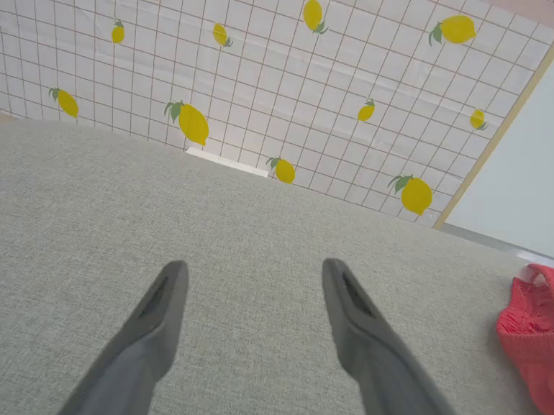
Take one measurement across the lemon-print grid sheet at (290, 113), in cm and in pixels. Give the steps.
Actual size ≈ 124.0 cm
Endpoints: (6, 113), (508, 113)
Apparent size = 508 - 6 = 502 px
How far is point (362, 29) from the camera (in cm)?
70.8
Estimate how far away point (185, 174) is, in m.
0.367
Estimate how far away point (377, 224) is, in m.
0.382
